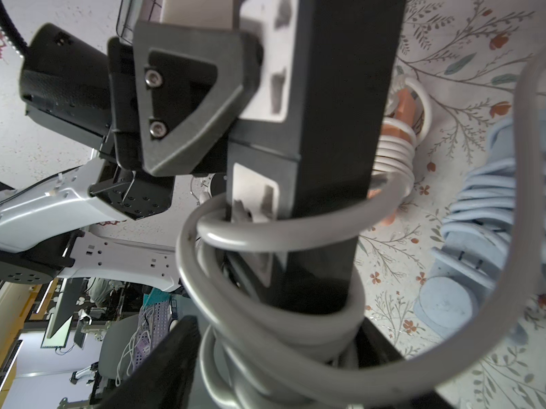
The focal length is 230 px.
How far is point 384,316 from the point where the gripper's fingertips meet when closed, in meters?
0.231

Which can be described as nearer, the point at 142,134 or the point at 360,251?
the point at 142,134

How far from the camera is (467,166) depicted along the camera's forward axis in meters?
0.237

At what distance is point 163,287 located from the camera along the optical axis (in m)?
0.492

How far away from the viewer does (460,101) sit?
256mm

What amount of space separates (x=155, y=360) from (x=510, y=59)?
1.196 feet

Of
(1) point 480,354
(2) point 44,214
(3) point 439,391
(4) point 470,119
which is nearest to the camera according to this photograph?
(1) point 480,354

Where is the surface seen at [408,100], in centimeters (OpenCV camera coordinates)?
(16.0, -11.6, 26.8)

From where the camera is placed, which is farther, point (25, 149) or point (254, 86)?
point (25, 149)

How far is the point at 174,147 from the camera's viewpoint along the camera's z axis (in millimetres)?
93

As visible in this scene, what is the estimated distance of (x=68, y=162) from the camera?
0.615 metres

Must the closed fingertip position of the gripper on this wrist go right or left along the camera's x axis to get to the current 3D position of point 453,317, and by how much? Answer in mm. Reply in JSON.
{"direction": "right", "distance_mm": 137}

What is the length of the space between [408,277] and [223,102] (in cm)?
27.6

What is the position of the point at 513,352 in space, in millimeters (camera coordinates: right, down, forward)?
(193, 111, 184)

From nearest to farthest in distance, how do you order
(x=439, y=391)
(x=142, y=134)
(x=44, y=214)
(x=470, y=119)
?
(x=142, y=134), (x=439, y=391), (x=470, y=119), (x=44, y=214)

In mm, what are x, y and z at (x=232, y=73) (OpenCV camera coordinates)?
(-11, -34, 64)

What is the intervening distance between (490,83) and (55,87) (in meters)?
0.391

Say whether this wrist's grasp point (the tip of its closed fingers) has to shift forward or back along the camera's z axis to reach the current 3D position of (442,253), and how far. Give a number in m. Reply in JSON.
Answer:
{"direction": "forward", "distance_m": 0.098}

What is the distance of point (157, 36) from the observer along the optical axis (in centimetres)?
8.5

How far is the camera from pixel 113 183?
0.759 feet

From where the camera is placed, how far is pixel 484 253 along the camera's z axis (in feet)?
0.583

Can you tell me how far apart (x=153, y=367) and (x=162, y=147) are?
7.5 cm

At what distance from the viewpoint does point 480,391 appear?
0.194m

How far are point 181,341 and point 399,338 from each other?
0.261 m

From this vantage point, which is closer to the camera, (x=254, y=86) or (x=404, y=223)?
(x=254, y=86)

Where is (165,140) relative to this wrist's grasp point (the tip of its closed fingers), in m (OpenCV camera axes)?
(-0.047, -0.074, 0.000)

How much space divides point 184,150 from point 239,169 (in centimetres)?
2.9
